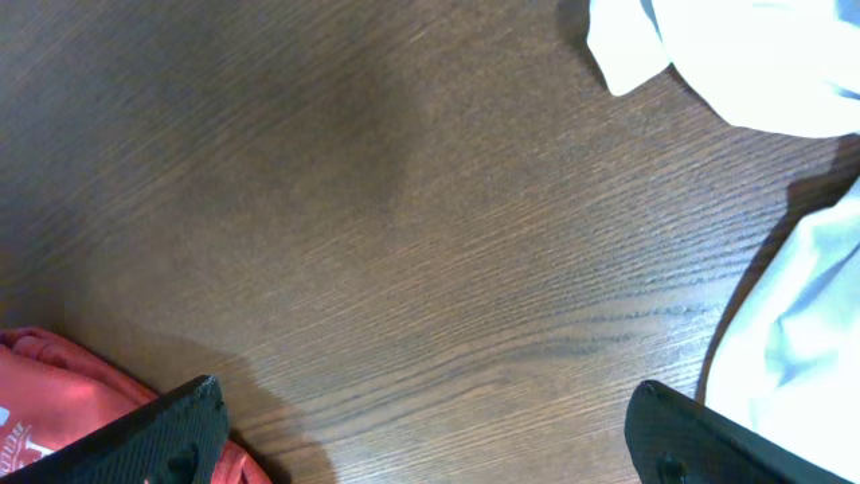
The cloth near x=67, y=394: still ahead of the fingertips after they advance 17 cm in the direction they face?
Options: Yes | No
No
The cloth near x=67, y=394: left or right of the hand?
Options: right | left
left
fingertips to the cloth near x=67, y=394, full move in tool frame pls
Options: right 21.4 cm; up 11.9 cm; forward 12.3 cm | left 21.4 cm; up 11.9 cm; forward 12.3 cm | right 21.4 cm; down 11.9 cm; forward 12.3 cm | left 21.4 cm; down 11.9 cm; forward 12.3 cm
left 21.4 cm; down 11.9 cm; forward 12.3 cm
